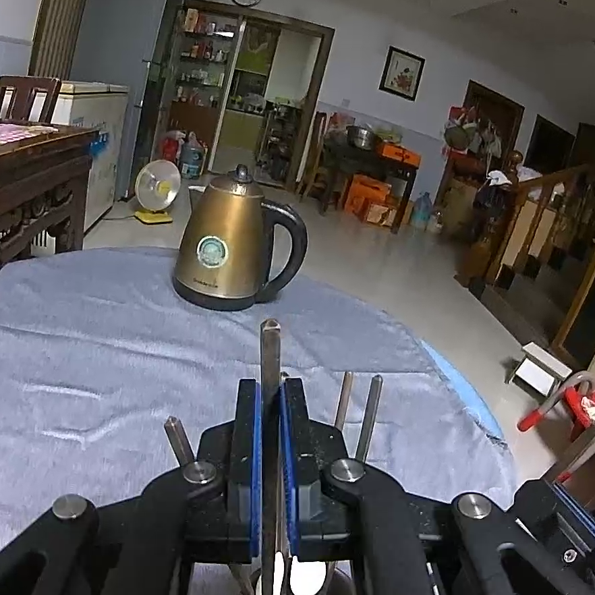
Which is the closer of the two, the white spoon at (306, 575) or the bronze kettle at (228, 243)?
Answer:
The white spoon is closest.
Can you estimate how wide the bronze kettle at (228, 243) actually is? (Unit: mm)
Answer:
It's about 214 mm across.
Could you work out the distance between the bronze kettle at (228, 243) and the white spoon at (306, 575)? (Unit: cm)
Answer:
50.6 cm
